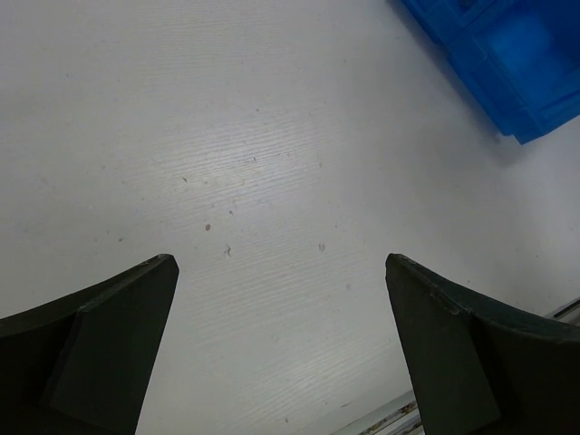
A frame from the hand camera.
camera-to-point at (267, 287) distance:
31.5 centimeters
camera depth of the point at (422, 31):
43.8 centimeters
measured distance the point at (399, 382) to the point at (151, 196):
28.6 centimeters
